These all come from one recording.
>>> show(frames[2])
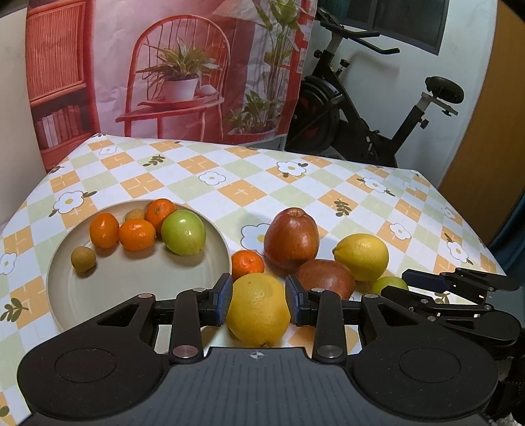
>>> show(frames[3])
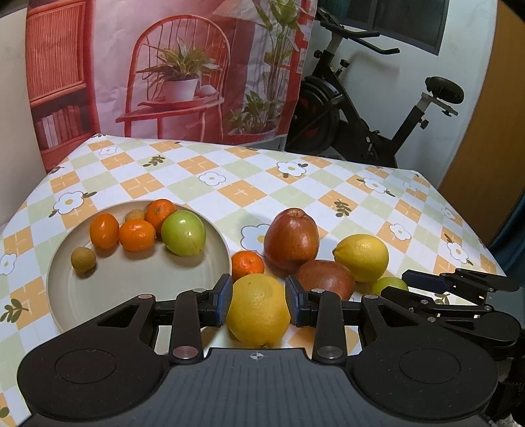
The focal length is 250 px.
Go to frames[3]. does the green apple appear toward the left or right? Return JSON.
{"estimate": "left"}
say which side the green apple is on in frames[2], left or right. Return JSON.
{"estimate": "left"}
